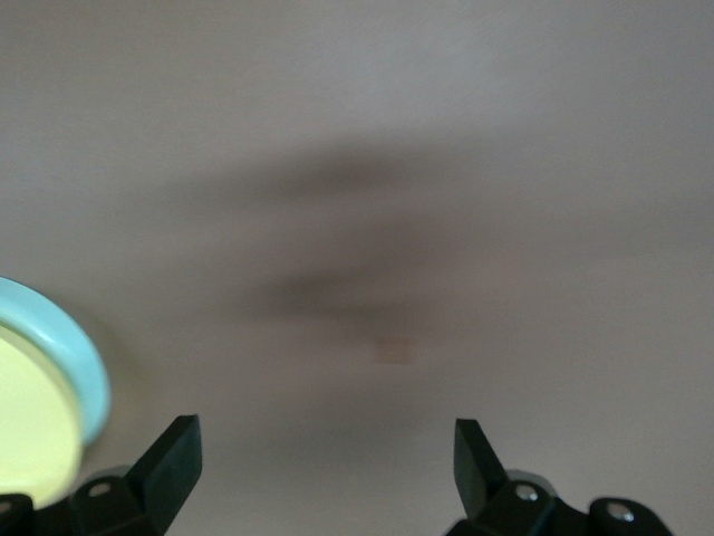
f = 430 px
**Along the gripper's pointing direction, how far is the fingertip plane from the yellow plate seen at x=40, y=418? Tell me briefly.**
Approx. 16.6 cm.

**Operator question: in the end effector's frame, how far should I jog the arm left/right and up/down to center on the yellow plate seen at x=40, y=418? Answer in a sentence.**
It's 23.8 cm left and 7.6 cm down in the gripper's frame.

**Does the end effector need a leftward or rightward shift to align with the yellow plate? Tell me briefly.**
Easy: left.

